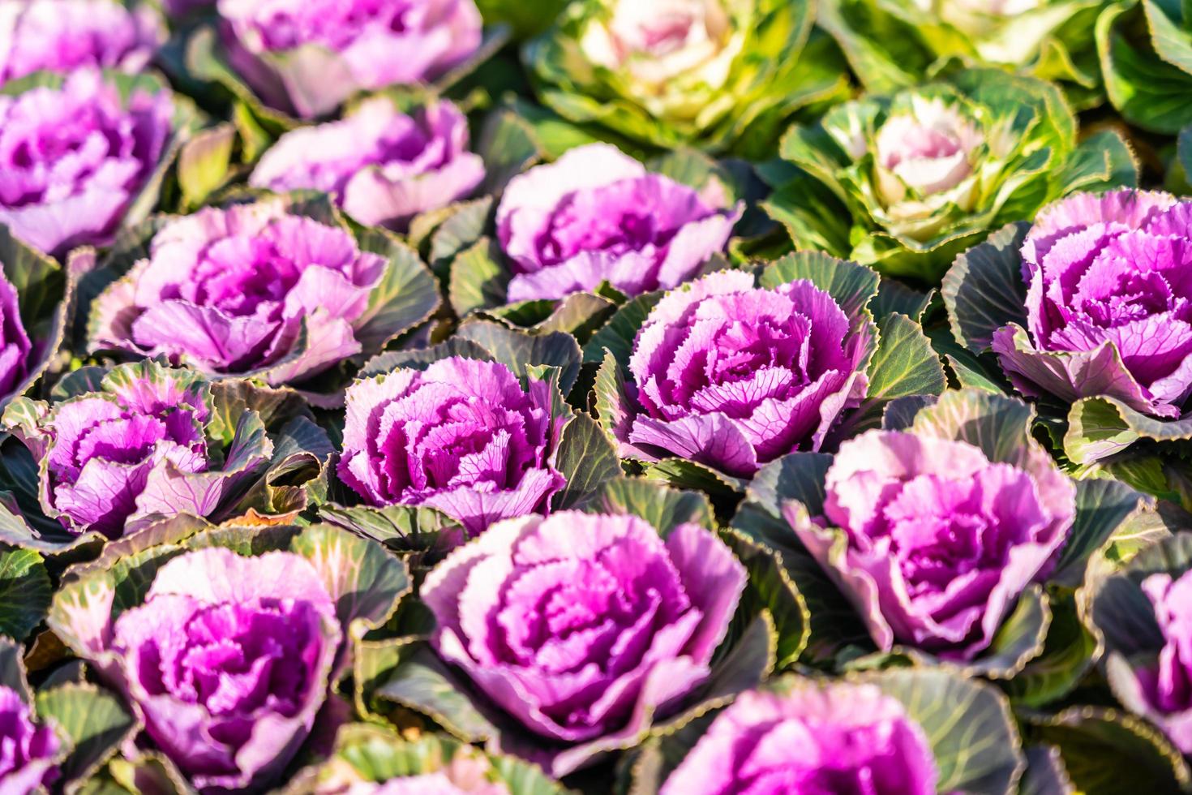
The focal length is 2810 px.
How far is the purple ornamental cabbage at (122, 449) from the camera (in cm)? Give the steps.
Edge pixels: (38, 501), (262, 422)
True size ≈ 11.8 cm
Size in pixels = √((262 − 38)² + (501 − 422)²) = 238 px
Distance = focal length × true size / size in pixels = 2810 × 11.8 / 238 = 139.3 cm
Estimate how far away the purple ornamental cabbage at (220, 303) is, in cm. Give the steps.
Edge pixels: (97, 297), (361, 351)
True size ≈ 14.3 cm
Size in pixels = √((361 − 97)² + (351 − 297)²) = 269 px
Distance = focal length × true size / size in pixels = 2810 × 14.3 / 269 = 149.4 cm
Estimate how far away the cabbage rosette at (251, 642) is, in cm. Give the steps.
Edge pixels: (50, 612), (394, 612)
True size ≈ 16.1 cm
Size in pixels = 394 − 50 = 344 px
Distance = focal length × true size / size in pixels = 2810 × 16.1 / 344 = 131.5 cm
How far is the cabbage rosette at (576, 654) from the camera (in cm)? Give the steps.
Edge pixels: (380, 696), (718, 536)
True size ≈ 17.2 cm
Size in pixels = √((718 − 380)² + (696 − 536)²) = 374 px
Distance = focal length × true size / size in pixels = 2810 × 17.2 / 374 = 129.2 cm
